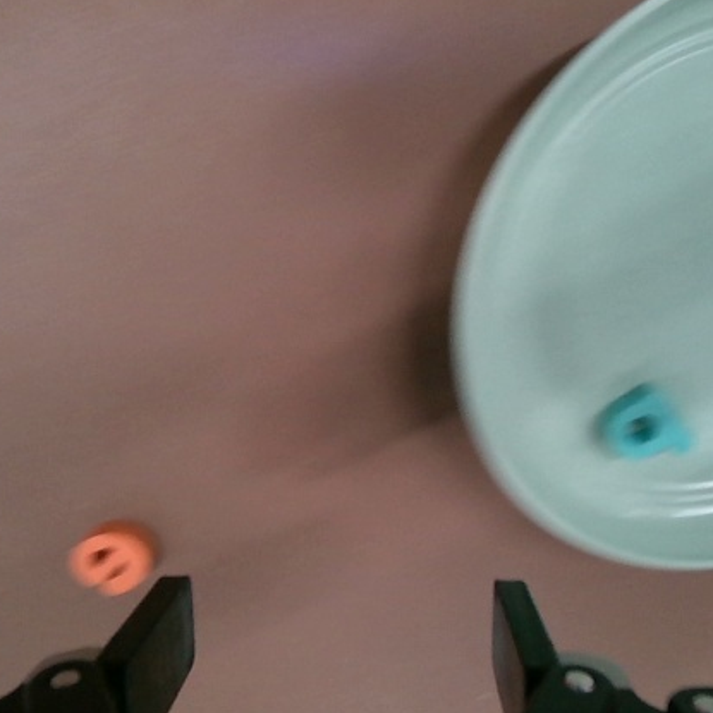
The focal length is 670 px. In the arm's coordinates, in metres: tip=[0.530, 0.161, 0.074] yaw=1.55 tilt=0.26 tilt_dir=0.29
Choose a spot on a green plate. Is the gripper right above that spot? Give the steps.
Green plate: at (526, 382)
Where the gripper would land: (340, 455)
Offset right in the picture ≈ 0.063 m
Offset up in the picture ≈ 0.029 m
Picture right, in the arm's axes = (cos(yaw), sin(yaw)) = (cos(1.55), sin(1.55)) = (0.021, 1.000)
Picture up, in the arm's axes = (-sin(yaw), cos(yaw)) = (-1.000, 0.021)
Move = offset right · picture right + offset up · picture up = 0.063 · (0.021, 1.000) + 0.029 · (-1.000, 0.021) = (-0.028, 0.064) m
Target = tip + move = (0.530, 0.161) + (-0.028, 0.064) = (0.502, 0.225) m
Distance to move = √((-0.028)² + 0.064²) = 0.070 m
Lined up (within 0.02 m)? 0.070 ≥ 0.02, so no
